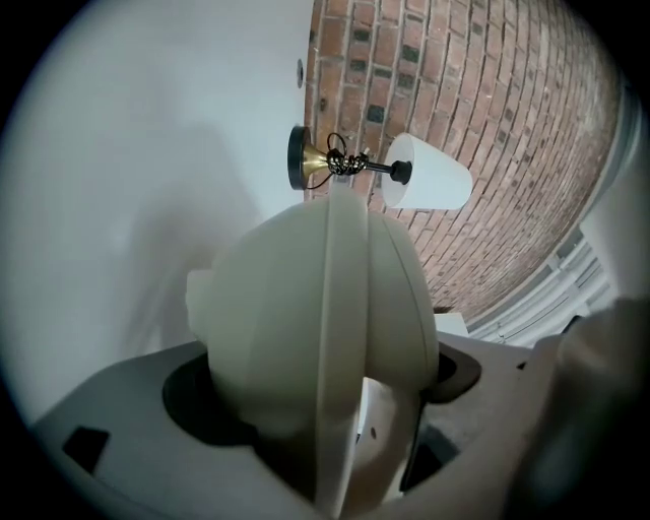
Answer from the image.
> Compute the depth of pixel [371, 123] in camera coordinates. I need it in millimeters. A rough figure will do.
291 mm
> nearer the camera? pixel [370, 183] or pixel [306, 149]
pixel [306, 149]
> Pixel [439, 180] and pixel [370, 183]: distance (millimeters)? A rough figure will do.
211 mm
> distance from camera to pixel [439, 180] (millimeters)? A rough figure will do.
225 mm
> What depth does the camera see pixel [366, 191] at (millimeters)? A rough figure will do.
425 mm
